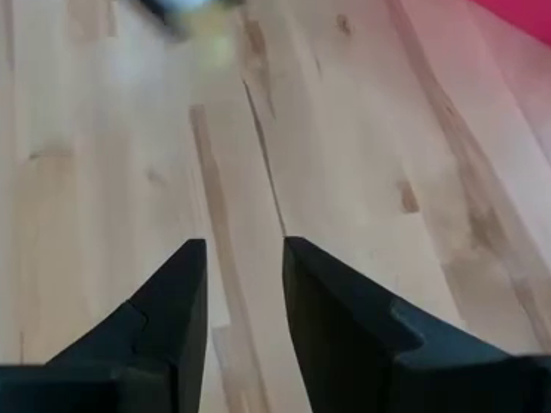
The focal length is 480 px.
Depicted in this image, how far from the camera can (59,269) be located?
0.986ft

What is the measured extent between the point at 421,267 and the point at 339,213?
0.058 m

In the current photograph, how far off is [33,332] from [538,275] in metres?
0.307

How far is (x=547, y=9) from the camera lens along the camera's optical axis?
1.111 feet

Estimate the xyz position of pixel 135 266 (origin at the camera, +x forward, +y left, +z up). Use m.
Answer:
(0.303, 0.090, -0.038)

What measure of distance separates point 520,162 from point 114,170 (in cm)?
26.8

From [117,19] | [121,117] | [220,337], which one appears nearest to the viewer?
[220,337]

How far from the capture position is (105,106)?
1.123 ft

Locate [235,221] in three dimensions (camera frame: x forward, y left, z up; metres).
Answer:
(0.314, 0.027, -0.010)

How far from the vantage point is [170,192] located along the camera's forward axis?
320 mm

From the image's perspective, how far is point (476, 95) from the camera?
0.349m

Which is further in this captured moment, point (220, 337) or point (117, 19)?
point (117, 19)

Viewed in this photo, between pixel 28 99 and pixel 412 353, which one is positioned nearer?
pixel 412 353

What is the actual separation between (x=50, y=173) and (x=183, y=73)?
0.122 metres

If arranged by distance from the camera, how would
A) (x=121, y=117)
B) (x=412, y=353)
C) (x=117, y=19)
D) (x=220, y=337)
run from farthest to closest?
1. (x=117, y=19)
2. (x=121, y=117)
3. (x=220, y=337)
4. (x=412, y=353)

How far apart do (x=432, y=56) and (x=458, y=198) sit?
0.357 feet

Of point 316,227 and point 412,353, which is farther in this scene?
point 316,227

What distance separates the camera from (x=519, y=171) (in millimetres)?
330

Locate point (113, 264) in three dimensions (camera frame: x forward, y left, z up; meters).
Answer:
(0.303, 0.105, -0.038)

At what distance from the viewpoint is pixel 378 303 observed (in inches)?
3.04

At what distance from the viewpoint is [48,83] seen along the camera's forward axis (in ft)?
1.145

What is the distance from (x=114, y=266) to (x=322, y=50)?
21.5cm

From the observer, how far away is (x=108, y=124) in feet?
1.106
